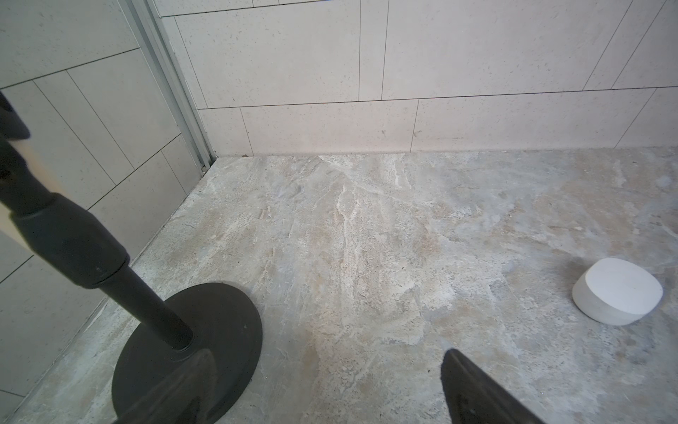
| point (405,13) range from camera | 324 millimetres |
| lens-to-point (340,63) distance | 360 millimetres |
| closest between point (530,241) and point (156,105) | point (530,241) |
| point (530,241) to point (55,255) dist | 357 millimetres |
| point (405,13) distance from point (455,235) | 290 millimetres |
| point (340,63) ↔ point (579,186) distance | 356 millimetres |
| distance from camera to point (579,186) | 298 millimetres |
